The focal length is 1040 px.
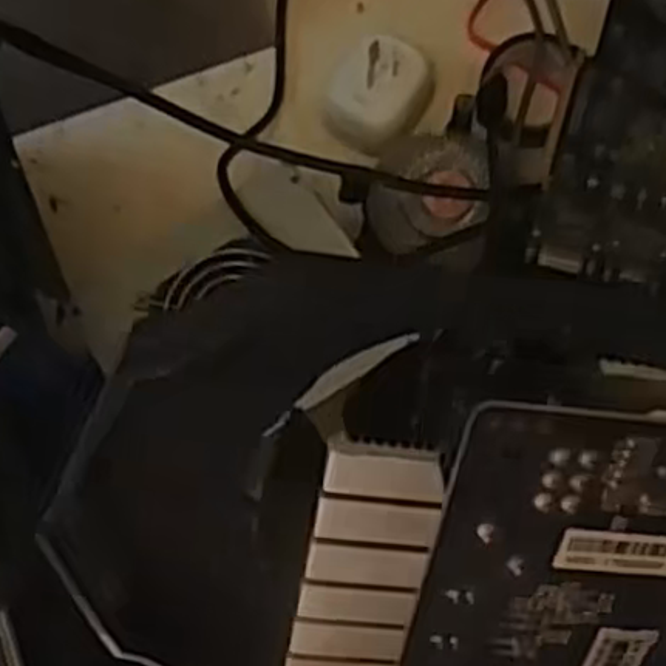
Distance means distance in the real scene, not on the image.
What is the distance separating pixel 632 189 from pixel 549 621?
0.416m

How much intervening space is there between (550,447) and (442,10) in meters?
0.553

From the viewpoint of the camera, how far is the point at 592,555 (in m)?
0.154

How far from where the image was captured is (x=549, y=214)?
532 millimetres

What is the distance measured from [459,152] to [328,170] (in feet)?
0.238

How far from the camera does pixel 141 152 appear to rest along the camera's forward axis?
2.074 ft

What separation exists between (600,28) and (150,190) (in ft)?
0.874

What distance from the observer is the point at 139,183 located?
2.050ft

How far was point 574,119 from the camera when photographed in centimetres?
56.9

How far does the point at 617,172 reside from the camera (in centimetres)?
55.1

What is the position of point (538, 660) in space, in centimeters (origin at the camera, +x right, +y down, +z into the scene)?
(3.5, 5.5, 16.7)

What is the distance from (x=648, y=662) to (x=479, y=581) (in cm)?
3.8

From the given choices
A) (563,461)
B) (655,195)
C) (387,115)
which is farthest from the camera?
(387,115)

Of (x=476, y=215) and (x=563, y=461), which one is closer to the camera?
(x=563, y=461)

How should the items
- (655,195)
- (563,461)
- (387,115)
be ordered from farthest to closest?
(387,115) > (655,195) > (563,461)

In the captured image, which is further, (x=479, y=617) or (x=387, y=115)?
(x=387, y=115)

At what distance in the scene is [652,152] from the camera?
1.826ft

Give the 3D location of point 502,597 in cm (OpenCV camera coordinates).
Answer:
(2.7, 4.1, 15.8)

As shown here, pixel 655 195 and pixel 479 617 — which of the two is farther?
pixel 655 195

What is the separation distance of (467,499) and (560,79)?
0.480 meters

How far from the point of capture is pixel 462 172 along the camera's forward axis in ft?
1.916

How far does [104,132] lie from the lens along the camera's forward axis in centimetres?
64.0

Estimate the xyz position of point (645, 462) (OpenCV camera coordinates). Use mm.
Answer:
(44, 18, 144)
